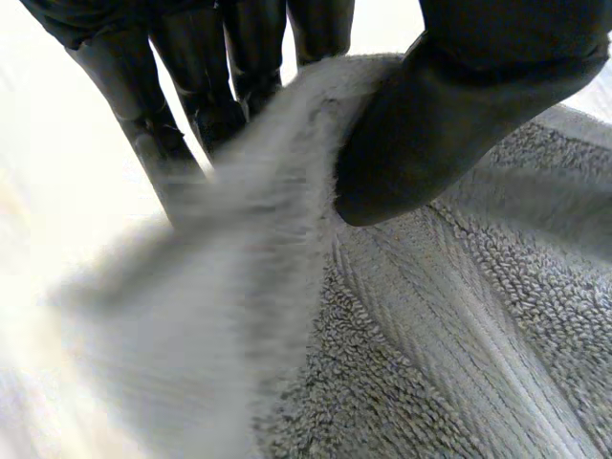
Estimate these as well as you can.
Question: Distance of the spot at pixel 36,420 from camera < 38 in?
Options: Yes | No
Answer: Yes

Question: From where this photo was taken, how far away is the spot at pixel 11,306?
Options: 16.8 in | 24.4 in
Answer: 16.8 in

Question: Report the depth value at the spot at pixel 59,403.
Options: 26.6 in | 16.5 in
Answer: 16.5 in

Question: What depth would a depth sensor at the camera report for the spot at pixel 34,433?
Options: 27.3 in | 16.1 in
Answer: 16.1 in

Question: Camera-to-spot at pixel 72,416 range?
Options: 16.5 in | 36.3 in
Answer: 16.5 in

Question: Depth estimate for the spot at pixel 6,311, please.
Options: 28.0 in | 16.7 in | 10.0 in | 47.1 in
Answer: 16.7 in

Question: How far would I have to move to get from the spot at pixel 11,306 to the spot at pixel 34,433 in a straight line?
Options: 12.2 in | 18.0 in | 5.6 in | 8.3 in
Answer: 5.6 in

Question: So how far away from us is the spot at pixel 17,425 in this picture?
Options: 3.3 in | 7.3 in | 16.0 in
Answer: 16.0 in

